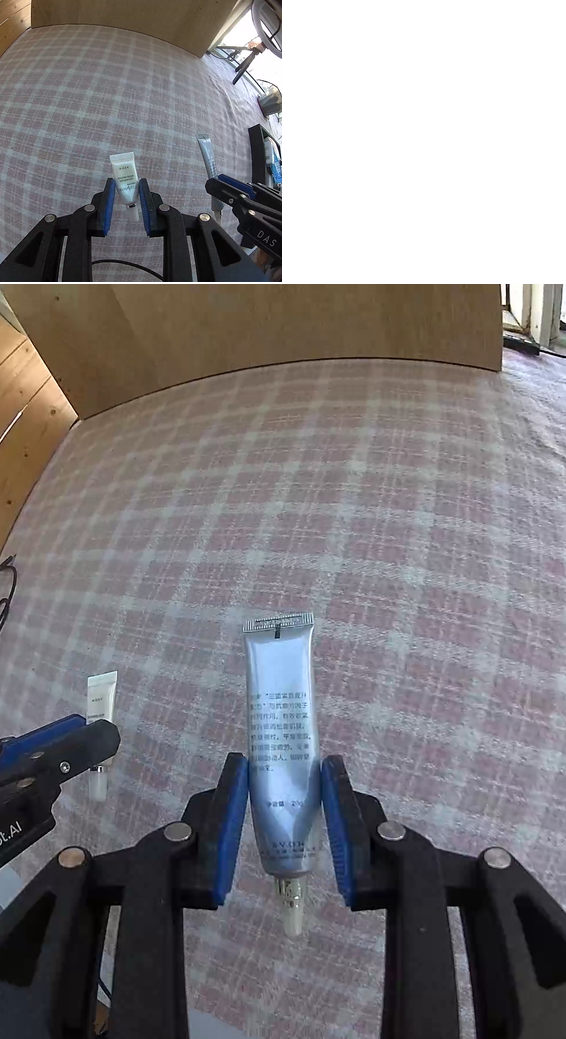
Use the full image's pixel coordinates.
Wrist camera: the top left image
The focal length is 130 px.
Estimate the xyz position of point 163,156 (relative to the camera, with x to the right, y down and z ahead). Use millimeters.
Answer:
(28, 19, 164)

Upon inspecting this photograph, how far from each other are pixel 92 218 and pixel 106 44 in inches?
10.37

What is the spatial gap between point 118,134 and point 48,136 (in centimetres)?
8.4

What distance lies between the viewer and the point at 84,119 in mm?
145

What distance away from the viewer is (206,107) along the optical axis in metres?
0.22

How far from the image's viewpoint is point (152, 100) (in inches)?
7.17

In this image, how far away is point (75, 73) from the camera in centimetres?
15.9

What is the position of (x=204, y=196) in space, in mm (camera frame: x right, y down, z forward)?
(96, 81, 170)

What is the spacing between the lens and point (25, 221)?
0.09 meters

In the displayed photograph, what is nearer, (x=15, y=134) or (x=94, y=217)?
(x=94, y=217)

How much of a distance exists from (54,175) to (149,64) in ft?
0.72

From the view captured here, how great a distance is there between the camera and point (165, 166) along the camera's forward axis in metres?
0.16

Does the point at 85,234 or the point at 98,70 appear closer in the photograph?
the point at 85,234

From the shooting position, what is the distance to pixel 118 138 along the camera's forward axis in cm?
15.3

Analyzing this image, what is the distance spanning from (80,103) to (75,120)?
0.076 feet

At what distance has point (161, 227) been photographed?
0.07m

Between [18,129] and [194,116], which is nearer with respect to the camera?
[18,129]

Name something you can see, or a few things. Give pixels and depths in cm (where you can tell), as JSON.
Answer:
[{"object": "black rectangular tray", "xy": [260, 152]}, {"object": "small white plastic cosmetic tube", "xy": [125, 183], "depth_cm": 11.2}, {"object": "pink-and-white checked cloth", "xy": [86, 97], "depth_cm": 15.3}]
